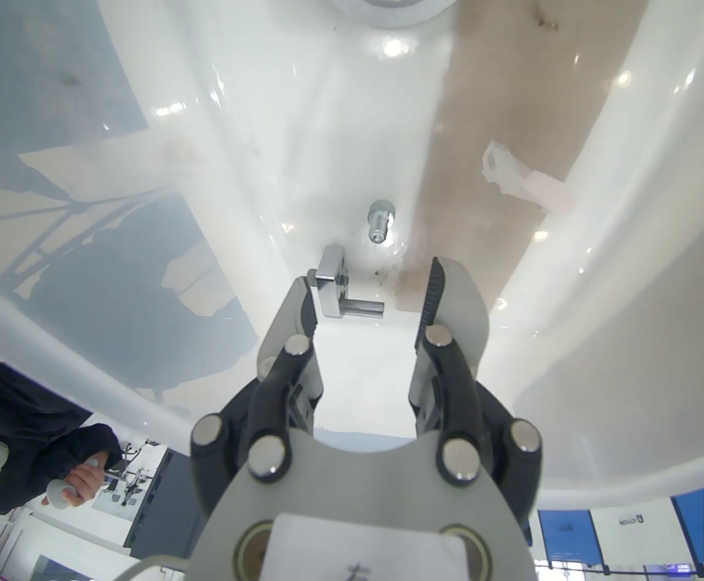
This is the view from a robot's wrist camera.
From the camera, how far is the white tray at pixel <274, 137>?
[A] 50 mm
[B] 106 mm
[B]
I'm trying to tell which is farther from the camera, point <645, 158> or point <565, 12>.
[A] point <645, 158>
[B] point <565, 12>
[A]
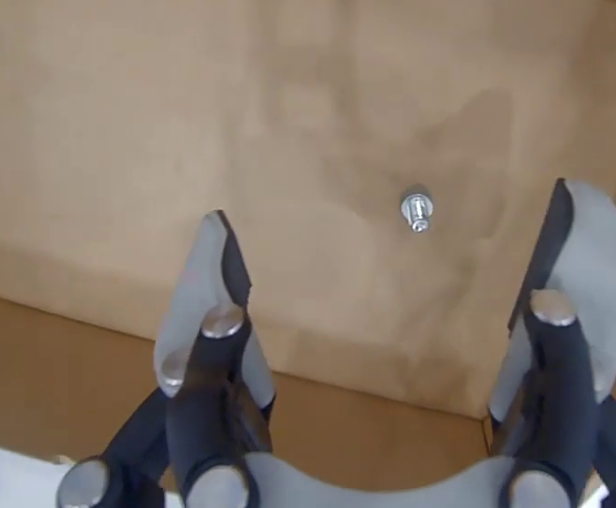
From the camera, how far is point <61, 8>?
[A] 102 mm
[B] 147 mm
[B]
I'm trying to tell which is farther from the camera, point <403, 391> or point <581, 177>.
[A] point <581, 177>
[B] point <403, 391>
[B]
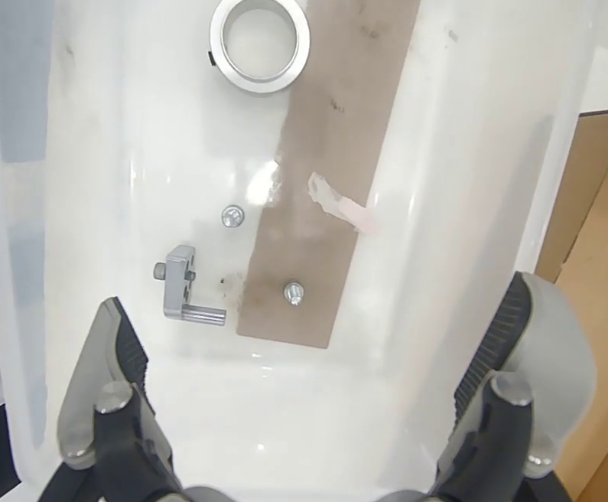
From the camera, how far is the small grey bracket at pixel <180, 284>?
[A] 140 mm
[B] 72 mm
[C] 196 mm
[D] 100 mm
[C]
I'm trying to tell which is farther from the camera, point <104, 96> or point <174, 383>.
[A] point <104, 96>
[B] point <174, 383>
[B]
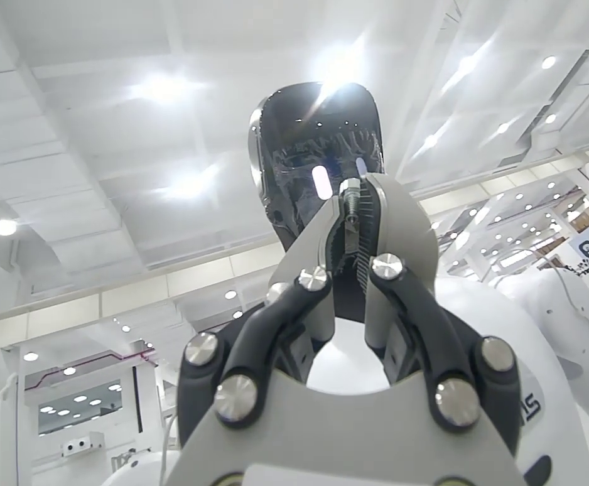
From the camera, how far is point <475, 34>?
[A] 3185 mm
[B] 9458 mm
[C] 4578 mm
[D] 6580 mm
[A]
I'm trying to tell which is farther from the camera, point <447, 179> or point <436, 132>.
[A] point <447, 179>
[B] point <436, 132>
[A]
